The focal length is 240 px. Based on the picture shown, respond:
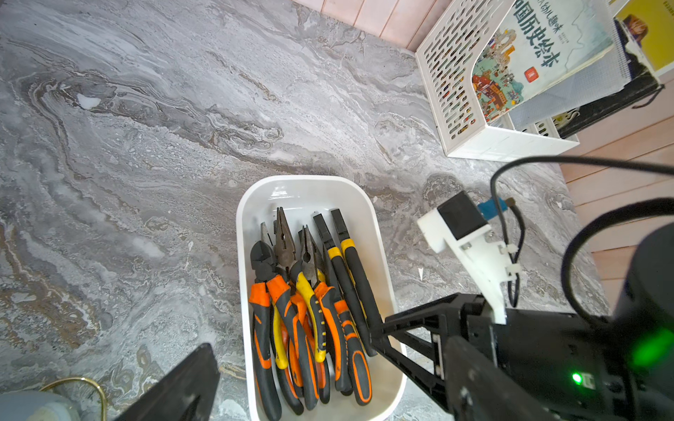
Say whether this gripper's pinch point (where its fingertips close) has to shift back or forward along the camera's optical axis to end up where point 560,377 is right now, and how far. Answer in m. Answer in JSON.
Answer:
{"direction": "forward", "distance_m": 0.043}

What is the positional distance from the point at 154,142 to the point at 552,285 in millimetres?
721

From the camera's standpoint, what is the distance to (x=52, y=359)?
205mm

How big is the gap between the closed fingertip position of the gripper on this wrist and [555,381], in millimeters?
145

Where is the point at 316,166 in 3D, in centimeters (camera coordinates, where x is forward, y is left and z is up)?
(35.8, 2.2, 7.0)

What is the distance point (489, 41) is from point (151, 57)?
0.546 m

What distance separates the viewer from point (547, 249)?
1.655ft

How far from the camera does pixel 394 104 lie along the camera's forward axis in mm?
465

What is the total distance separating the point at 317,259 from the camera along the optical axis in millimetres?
293

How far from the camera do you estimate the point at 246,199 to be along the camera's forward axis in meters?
0.248

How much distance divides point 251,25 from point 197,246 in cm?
35.7

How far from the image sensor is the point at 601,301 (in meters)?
0.525

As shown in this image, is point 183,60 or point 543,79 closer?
point 183,60

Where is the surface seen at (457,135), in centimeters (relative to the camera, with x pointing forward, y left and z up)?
(45.3, -24.2, 14.3)

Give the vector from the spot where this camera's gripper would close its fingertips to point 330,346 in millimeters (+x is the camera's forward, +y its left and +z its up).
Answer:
(151, 1, -77)

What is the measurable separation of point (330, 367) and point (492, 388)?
0.233 metres

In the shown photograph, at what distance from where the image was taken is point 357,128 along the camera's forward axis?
41.2cm

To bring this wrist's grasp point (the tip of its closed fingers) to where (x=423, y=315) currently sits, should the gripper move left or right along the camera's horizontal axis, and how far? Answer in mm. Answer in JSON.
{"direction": "right", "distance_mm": 76}

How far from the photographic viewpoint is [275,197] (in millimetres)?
294

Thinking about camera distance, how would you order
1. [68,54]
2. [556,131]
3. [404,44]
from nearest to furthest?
[68,54]
[556,131]
[404,44]

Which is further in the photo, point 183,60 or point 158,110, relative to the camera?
point 183,60

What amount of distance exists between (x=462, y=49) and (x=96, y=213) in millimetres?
599

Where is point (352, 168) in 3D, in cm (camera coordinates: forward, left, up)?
(38.1, -3.5, 7.1)

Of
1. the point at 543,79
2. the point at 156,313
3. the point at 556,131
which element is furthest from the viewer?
the point at 556,131

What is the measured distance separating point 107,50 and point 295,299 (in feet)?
1.239

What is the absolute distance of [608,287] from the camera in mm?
550

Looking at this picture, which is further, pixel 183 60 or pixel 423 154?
pixel 423 154
